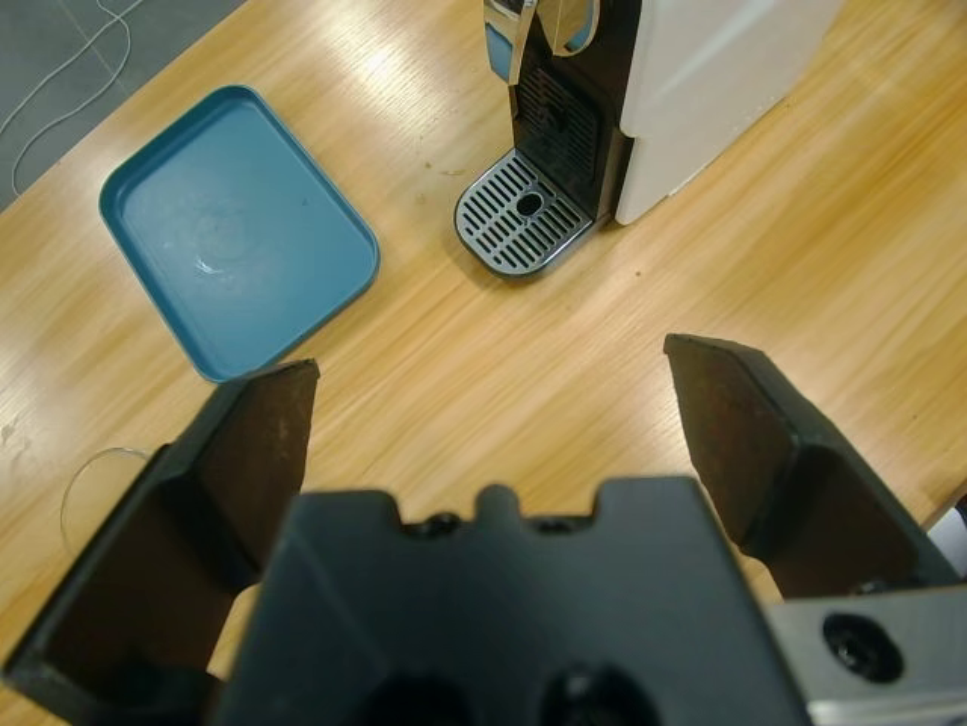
Q: Out of the blue tray near (244, 242) and the grate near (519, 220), which is bigger in real life?
A: the blue tray
Q: To bring the blue tray near (244, 242) to the white coffee machine near (632, 91), is the motion to the right or to the left in the image?
A: right
Q: If a person carried the white coffee machine near (632, 91) to the grate, would they be moving it farther from the camera or closer to the camera?
A: farther
Q: To get to the blue tray near (244, 242), must the grate move right or left in the picture?
A: left
Q: If the robot picked up the white coffee machine near (632, 91) and set it down at the blue tray near (244, 242), would the object move farther from the camera or closer to the camera?
A: farther
Q: Down or up in the picture: which way must the white coffee machine near (632, 91) go to end up at the blue tray near (244, 242)?
A: down
